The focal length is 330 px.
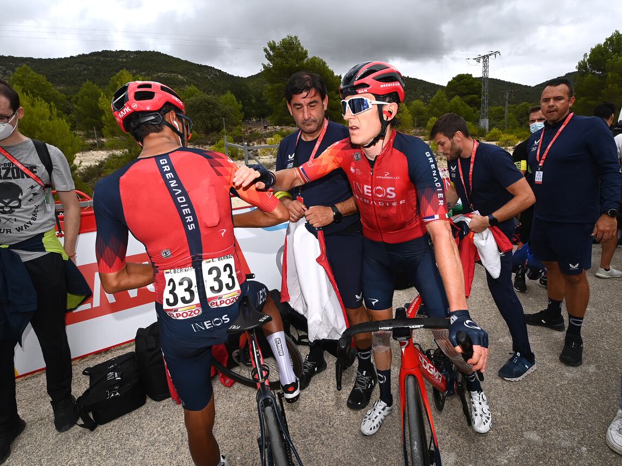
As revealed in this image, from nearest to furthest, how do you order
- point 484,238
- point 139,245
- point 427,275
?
point 427,275, point 484,238, point 139,245

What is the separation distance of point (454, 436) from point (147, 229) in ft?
9.41

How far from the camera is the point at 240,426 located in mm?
3014

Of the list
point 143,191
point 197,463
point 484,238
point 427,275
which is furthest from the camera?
point 484,238

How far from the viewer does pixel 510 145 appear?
28.5 m

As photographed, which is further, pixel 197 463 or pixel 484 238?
pixel 484 238

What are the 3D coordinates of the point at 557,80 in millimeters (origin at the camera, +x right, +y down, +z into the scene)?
(2720, -1685, 3563)

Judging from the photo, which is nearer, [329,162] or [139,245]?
[329,162]

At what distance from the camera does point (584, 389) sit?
308 cm

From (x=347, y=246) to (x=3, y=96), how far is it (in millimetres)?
3042

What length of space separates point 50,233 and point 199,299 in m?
2.11

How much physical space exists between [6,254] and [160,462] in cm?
214

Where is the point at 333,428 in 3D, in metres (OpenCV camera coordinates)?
(0.21, 1.76, 2.94)

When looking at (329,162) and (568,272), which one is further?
(568,272)

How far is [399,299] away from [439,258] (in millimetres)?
3564

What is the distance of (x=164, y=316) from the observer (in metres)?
1.85

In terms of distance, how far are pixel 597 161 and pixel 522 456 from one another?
9.22 feet

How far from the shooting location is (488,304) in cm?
482

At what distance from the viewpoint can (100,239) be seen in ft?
5.73

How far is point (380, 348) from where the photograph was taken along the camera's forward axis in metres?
2.44

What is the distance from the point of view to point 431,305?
2402 millimetres

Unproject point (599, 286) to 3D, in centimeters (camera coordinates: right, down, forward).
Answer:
(453, 84, 507)

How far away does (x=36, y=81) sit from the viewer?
38.5m
